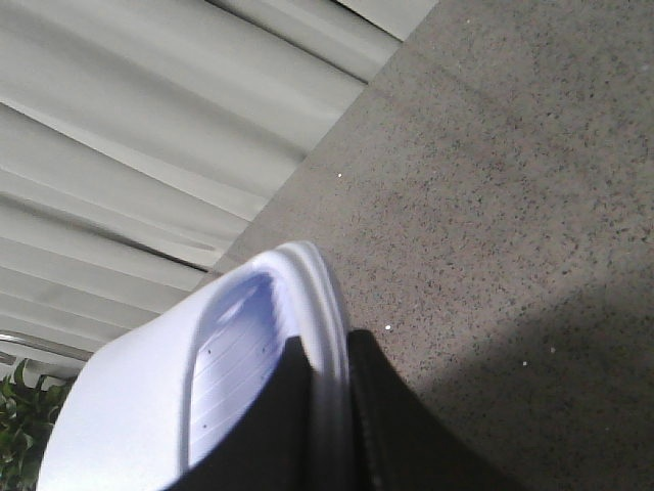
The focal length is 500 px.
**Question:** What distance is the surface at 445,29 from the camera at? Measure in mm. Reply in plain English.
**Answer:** Approximately 523 mm.

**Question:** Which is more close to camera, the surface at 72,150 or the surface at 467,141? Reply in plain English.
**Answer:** The surface at 467,141 is in front.

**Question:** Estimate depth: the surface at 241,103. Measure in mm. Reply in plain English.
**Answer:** Estimated at 729 mm.

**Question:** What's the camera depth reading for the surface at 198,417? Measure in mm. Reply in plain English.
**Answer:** It's 166 mm away.

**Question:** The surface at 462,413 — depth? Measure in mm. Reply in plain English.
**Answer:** Close to 303 mm.

